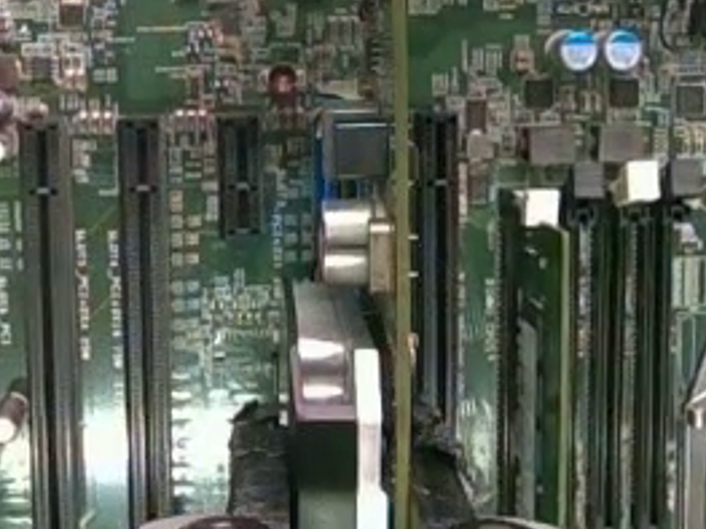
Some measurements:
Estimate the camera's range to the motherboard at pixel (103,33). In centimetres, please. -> Approx. 22 cm.
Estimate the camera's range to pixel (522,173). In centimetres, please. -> Approx. 23 cm.
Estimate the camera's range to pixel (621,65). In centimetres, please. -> Approx. 22 cm.
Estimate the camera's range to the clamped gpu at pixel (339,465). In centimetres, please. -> Approx. 14 cm.
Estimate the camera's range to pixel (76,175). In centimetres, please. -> Approx. 22 cm.
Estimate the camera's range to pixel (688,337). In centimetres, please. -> Approx. 24 cm.
